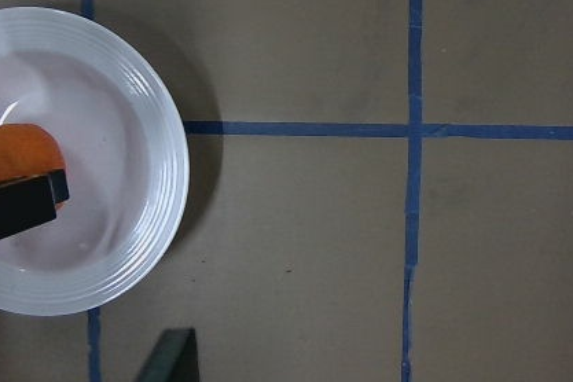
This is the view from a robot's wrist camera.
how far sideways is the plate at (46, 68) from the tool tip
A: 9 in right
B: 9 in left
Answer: B
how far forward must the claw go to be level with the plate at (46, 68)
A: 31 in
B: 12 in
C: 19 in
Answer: B
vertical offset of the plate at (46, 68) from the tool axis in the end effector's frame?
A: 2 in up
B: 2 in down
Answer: A
